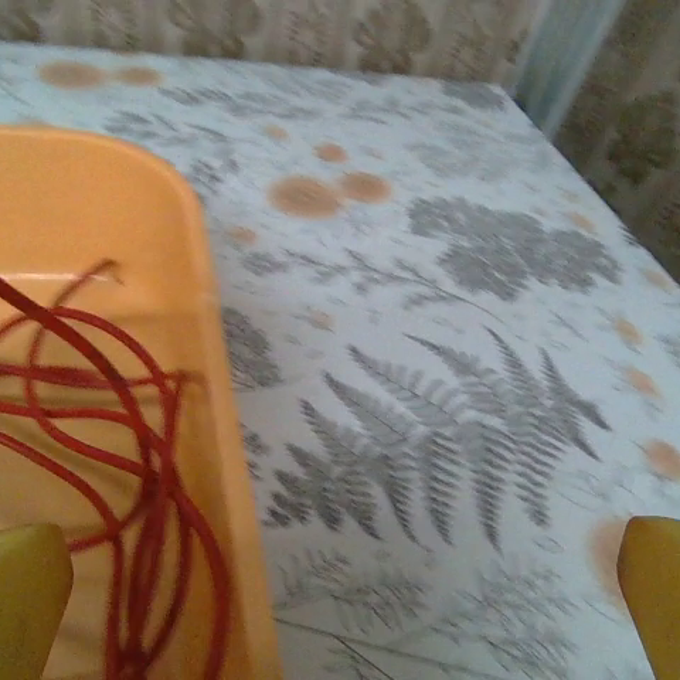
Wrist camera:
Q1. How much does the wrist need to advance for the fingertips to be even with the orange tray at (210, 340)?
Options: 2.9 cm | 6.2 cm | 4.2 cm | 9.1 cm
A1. 6.2 cm

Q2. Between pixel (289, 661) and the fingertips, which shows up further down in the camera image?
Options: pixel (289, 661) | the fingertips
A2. pixel (289, 661)

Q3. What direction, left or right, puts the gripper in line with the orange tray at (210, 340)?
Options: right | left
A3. left

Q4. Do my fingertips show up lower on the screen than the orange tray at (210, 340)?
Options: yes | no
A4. yes

